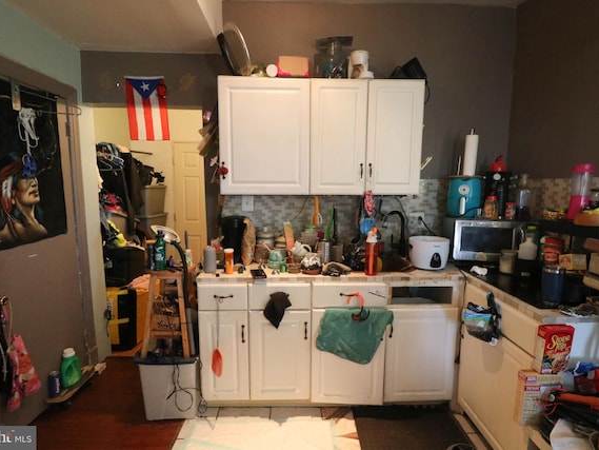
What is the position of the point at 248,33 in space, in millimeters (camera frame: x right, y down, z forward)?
(-373, -1414, 2360)

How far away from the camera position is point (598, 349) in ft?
4.83

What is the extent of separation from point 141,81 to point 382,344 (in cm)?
256

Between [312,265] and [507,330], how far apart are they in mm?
1124

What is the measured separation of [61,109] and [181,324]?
170cm

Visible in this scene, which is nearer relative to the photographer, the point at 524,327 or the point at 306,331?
the point at 524,327

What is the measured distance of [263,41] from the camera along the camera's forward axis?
2.37m

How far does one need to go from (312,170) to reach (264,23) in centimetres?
117

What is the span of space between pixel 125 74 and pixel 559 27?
300 centimetres

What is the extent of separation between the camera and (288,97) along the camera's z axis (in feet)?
6.95

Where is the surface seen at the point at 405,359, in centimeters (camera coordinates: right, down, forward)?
(70, 88, 209)

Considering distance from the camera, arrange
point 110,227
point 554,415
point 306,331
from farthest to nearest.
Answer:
point 110,227 > point 306,331 > point 554,415

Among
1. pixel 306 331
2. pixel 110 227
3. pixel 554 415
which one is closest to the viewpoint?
pixel 554 415

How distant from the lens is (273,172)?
2.18 m

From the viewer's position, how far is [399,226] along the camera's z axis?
2.56 metres

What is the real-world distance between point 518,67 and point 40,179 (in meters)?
3.42

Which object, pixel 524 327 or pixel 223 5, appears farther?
pixel 223 5

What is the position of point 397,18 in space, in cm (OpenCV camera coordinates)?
(73, -153, 238)

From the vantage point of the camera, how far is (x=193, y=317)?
2164 mm

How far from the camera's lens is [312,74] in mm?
2406

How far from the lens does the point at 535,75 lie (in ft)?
7.34

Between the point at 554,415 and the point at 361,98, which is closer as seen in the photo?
the point at 554,415

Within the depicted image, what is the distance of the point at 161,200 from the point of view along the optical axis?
4.25 m
